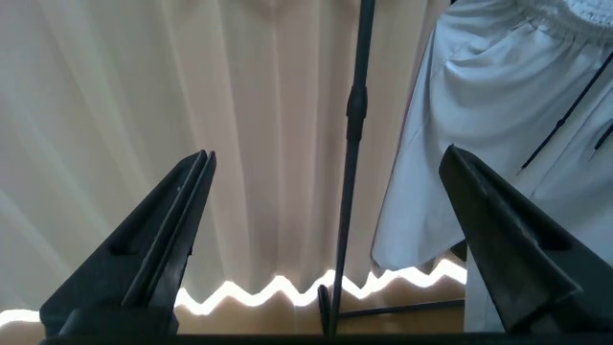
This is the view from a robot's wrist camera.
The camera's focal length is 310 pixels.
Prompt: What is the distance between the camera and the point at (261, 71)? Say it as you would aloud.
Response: six hundred eighty-one millimetres

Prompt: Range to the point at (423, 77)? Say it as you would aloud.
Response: seven hundred seven millimetres

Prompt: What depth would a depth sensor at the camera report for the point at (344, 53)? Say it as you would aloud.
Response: six hundred sixty-two millimetres

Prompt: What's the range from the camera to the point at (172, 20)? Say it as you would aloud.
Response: five hundred eighty-nine millimetres

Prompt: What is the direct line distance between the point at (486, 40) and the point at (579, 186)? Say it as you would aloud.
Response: three hundred sixty-eight millimetres

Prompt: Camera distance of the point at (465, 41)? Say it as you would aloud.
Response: six hundred forty-six millimetres

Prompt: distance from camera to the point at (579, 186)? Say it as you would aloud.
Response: six hundred forty-seven millimetres

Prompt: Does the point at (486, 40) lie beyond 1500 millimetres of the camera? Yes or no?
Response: no

